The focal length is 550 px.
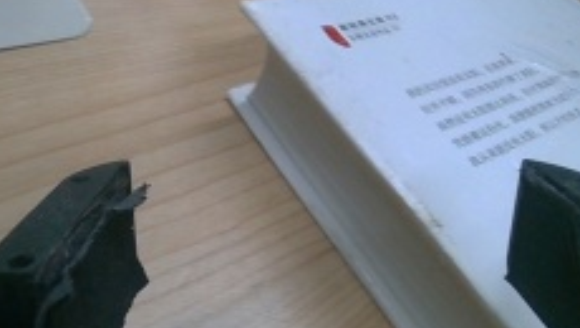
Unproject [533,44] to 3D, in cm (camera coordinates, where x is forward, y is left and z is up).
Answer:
(19.2, -8.4, 4.1)

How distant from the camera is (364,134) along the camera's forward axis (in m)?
0.14

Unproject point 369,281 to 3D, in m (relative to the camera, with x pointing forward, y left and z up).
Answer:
(0.163, -0.023, -0.035)

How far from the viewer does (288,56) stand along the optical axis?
152 millimetres

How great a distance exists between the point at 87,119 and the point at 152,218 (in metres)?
0.04

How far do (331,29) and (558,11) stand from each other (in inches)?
4.13

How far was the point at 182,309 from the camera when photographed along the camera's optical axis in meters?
0.14

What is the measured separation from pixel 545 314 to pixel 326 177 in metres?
0.09

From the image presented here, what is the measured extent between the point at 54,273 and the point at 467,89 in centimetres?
13.2

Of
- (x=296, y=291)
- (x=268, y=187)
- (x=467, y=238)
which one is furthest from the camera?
(x=268, y=187)

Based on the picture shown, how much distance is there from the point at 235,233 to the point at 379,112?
0.05 meters

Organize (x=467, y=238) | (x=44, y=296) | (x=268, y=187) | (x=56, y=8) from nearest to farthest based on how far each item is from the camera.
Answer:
1. (x=44, y=296)
2. (x=467, y=238)
3. (x=268, y=187)
4. (x=56, y=8)

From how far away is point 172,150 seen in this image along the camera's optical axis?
0.17m

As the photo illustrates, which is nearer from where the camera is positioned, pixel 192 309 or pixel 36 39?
pixel 192 309

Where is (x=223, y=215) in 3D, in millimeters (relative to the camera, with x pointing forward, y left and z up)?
(163, 20, -15)

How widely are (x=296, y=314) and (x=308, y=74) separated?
0.215 feet

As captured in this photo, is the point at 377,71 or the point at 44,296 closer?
the point at 44,296

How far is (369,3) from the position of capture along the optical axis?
177 millimetres

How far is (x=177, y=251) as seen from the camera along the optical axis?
152 millimetres

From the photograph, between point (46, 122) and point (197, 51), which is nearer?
point (46, 122)

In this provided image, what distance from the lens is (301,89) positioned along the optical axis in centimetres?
15.1

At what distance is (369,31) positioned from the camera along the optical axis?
0.17m

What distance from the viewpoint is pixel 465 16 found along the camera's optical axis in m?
0.19
